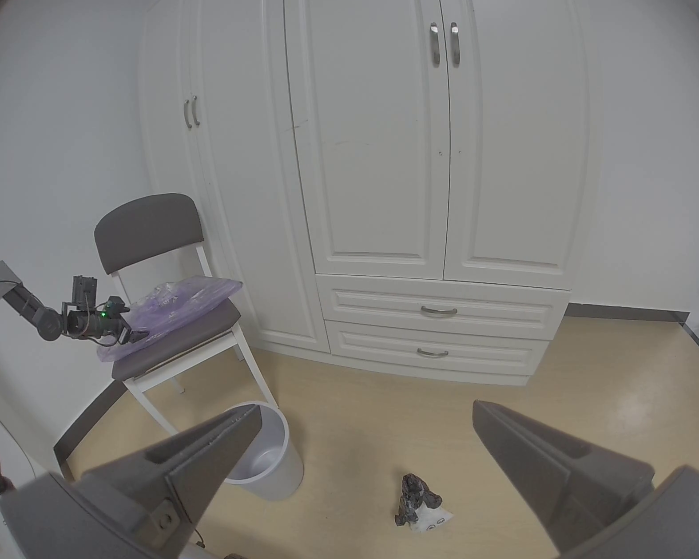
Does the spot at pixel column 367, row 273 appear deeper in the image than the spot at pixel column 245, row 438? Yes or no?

Yes

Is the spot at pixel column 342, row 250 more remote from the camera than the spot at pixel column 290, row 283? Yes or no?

No

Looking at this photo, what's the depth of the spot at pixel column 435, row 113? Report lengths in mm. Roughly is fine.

444

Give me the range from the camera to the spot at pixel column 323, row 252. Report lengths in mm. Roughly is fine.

707

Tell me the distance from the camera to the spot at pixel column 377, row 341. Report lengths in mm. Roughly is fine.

807

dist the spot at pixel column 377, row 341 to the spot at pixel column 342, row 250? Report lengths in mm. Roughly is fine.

355

